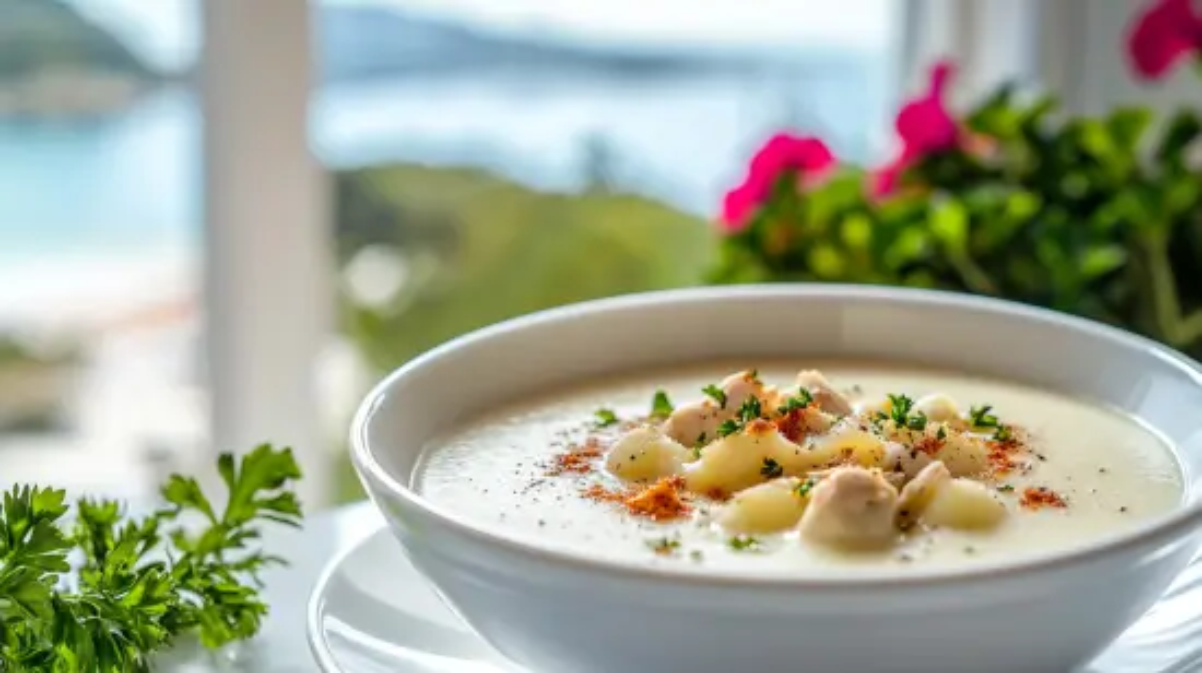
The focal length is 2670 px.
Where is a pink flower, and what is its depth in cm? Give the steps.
Pixel: (921, 130)
Endpoints: (884, 195), (951, 66)
Size in the image = √((951 - 884)² + (195 - 66)²) = 145 px
Physical size ≈ 4.8 cm
Distance from the camera = focal length · physical size / size in the image = 2670 · 4.8 / 145 = 88.4 cm
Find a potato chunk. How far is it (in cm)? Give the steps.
Pixel: (744, 459)
Endpoints: (685, 477), (798, 446)
Size in the image = √((798 - 685)² + (477 - 446)²) = 117 px
Physical size ≈ 2.4 cm
Distance from the camera = focal length · physical size / size in the image = 2670 · 2.4 / 117 = 54.8 cm
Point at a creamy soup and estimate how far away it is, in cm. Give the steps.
Pixel: (800, 468)
Endpoints: (420, 468), (1174, 468)
Size in the image = 1174 - 420 = 754 px
Physical size ≈ 15.9 cm
Distance from the camera = focal length · physical size / size in the image = 2670 · 15.9 / 754 = 56.3 cm
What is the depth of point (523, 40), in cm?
101.6
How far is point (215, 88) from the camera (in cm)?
89.7
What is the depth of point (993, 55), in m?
1.164
